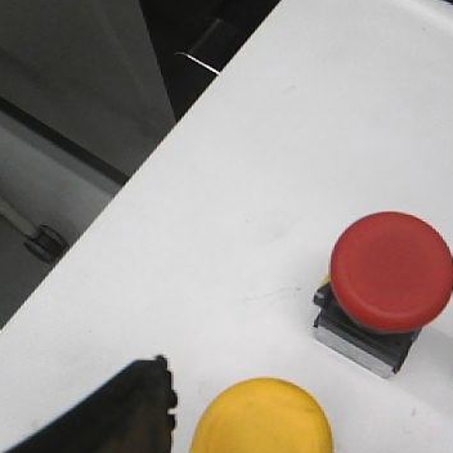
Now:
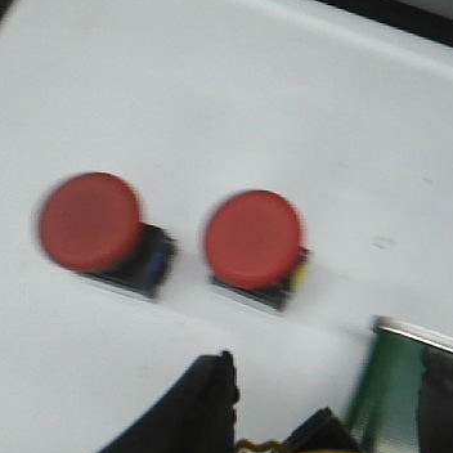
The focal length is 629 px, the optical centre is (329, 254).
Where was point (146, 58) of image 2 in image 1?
[409, 106]
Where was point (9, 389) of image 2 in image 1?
hidden
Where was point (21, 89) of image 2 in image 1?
[275, 113]
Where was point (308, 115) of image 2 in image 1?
out of view
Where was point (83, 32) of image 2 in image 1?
[347, 68]
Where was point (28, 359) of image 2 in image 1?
hidden
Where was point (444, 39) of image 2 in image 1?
out of view
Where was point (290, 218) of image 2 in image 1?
out of view
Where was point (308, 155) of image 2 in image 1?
out of view
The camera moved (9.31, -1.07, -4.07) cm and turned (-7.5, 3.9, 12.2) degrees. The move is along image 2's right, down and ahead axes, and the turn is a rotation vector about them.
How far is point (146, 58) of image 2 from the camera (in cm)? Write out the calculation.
Same point in image 1: (409, 106)
Lens distortion: small
Without the rotation = (409, 106) rotated by (7.5, -3.9, -12.2) degrees = (325, 8)
Parallax in x = 325 - 146 = 179 px
Pixels from centre = 325 - 329 = -4 px
Depth = (focal length * move right - pixels from centre * move ahead) / parallax = (629 * 9.31 - (-4) * (-4.07)) / 179 = (5855.99 - 16.28) / 179 = 5839.71 / 179 = 32.6 cm
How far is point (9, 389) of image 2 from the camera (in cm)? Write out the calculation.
Same point in image 1: hidden, so can't triangulate
Depth by eye: about 28.2 cm
